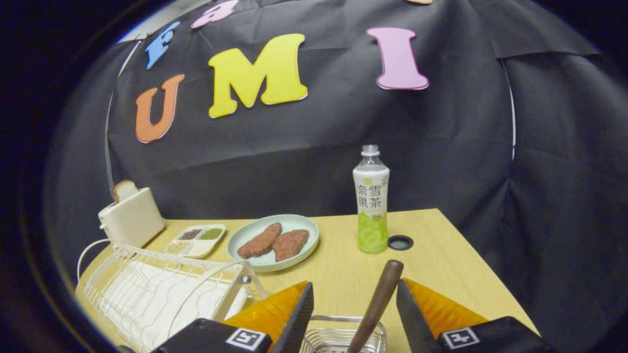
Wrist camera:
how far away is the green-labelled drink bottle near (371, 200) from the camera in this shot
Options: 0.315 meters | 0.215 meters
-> 0.315 meters
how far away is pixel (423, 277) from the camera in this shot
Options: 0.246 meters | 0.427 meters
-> 0.246 meters
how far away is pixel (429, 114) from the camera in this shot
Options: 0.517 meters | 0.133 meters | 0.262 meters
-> 0.517 meters
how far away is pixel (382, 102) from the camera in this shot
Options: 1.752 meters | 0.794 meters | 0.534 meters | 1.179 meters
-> 0.534 meters
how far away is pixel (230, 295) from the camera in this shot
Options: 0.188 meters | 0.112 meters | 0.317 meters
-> 0.188 meters
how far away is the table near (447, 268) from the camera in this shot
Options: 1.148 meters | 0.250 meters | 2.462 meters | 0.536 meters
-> 0.250 meters
